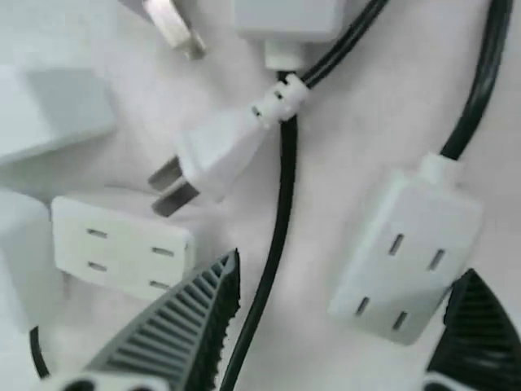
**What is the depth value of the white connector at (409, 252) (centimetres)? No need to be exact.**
It's 11 centimetres away.

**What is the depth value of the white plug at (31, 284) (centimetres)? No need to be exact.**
It's 13 centimetres away.

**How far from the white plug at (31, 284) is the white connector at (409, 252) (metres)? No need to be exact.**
roughly 0.13 metres

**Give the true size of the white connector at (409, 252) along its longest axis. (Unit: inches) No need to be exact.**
Roughly 2 inches.

